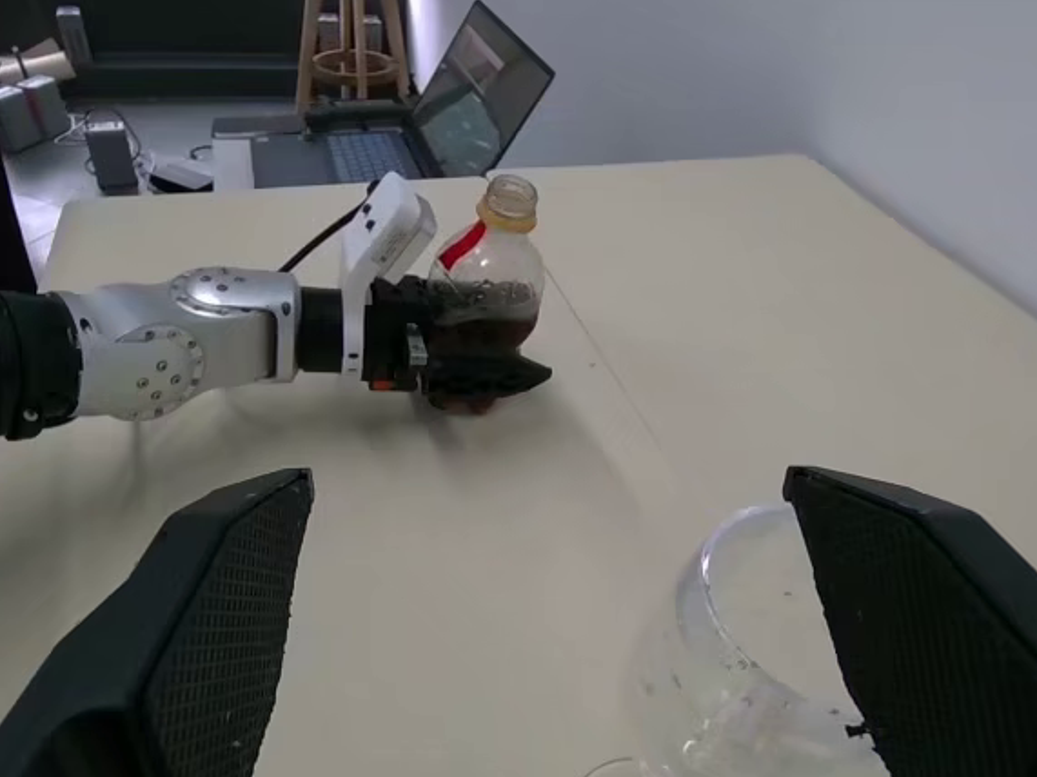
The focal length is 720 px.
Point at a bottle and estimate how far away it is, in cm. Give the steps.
Position in the image: (483, 284)
Opposite edges: (484, 195), (488, 348)
Size in pixels = sqrt((488 - 484)^2 + (348 - 195)^2) = 153 px
Physical size: about 8.6 cm
Depth = focal length * physical size / size in pixels = 720 * 8.6 / 153 = 40.5 cm
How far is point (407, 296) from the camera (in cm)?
39.2
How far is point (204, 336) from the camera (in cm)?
35.8
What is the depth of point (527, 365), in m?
0.441
